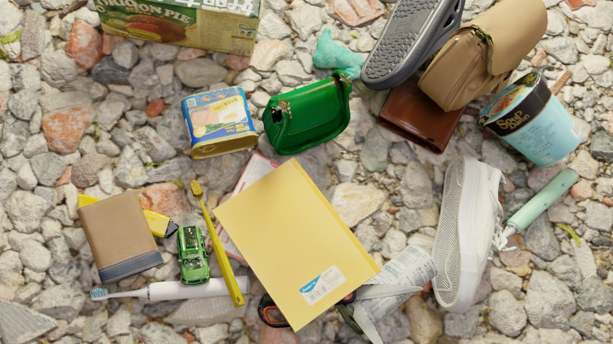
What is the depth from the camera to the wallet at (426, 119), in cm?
83.6
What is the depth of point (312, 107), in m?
0.733
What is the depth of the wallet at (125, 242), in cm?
73.4
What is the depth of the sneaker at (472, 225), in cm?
77.5
